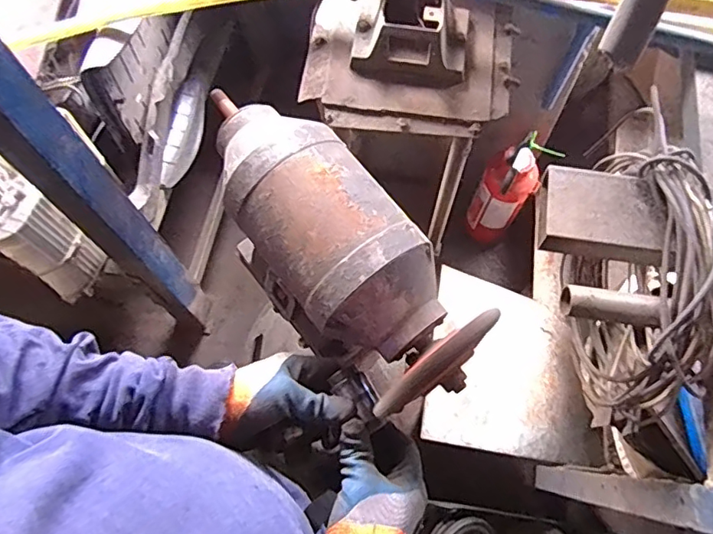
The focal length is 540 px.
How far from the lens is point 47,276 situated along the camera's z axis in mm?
1125

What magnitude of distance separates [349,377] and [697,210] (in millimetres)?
447

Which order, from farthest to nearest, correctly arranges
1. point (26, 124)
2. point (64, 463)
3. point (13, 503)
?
point (26, 124)
point (64, 463)
point (13, 503)

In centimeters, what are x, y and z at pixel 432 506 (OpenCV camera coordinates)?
(18.6, 57.5, 131.3)

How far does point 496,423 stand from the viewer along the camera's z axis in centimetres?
128.1

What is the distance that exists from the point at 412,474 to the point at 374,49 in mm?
642

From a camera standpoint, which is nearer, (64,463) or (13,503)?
(13,503)

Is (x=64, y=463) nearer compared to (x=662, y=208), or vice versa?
(x=64, y=463)

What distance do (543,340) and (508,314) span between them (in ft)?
0.400

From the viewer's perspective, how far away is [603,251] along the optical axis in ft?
2.161

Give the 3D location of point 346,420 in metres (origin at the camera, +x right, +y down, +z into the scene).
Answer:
(-0.007, 0.133, 0.479)

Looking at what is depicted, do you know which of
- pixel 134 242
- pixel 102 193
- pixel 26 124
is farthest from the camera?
pixel 134 242

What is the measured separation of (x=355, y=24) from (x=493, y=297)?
74.4 centimetres

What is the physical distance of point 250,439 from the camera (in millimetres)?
480

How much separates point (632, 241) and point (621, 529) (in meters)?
0.953

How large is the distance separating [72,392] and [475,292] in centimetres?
104.2

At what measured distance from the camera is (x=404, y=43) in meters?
0.837

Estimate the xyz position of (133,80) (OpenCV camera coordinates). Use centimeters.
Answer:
(-47.2, -39.9, 118.8)

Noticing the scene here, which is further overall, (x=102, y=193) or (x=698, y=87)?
(x=102, y=193)

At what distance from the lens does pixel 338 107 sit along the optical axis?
2.809 ft

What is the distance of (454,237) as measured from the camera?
1.697 meters

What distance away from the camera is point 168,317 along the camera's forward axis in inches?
61.95

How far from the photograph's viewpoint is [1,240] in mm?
997
